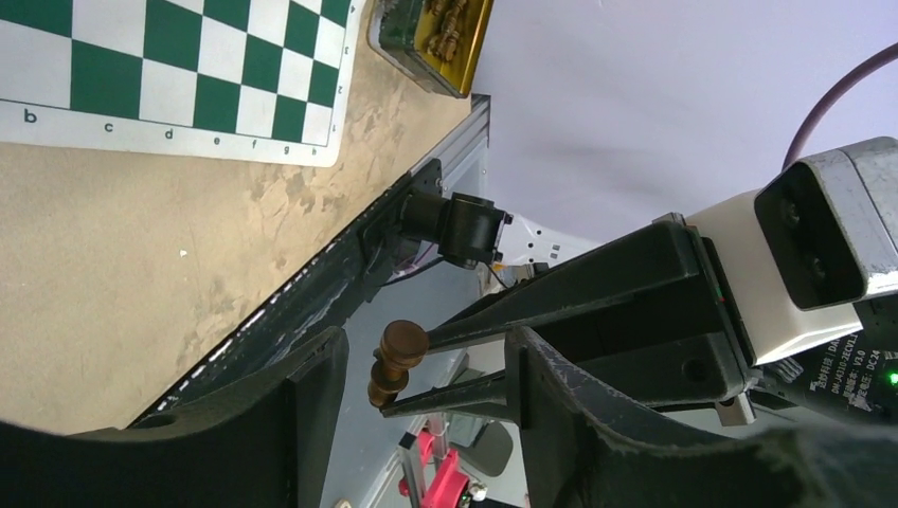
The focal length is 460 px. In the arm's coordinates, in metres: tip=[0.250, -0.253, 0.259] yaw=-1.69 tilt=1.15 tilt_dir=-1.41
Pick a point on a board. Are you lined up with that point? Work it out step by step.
Board: pixel (200, 78)
Going straight down, the gripper lands at: (5, 194)
Gap right in the image ~ 0.128 m
Gap up in the image ~ 0.034 m
Image right, in the arm's axes = (cos(yaw), sin(yaw)) = (cos(-1.69), sin(-1.69)) = (-0.119, -0.993)
Image up, in the arm's axes = (-sin(yaw), cos(yaw)) = (0.993, -0.119)
Move = gap right * image right + gap up * image up = 0.128 * (-0.119, -0.993) + 0.034 * (0.993, -0.119) = (0.019, -0.131) m
Target = tip + move = (0.250, -0.253) + (0.019, -0.131) = (0.269, -0.384) m
Distance to move = sqrt(0.019**2 + (-0.131)**2) = 0.132 m
Lined up (within 0.02 m)? 0.132 >= 0.02, so no
